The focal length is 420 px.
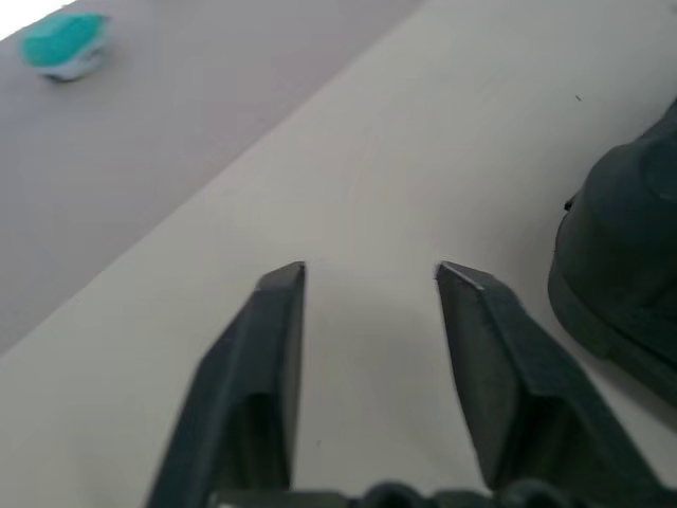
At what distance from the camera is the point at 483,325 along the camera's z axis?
0.231ft

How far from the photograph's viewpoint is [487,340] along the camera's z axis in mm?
69

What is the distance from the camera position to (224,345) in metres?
0.068

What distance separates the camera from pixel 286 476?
0.240ft

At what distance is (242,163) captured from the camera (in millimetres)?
229

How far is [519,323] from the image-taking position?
6.8 cm

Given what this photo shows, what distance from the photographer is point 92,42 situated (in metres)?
0.344
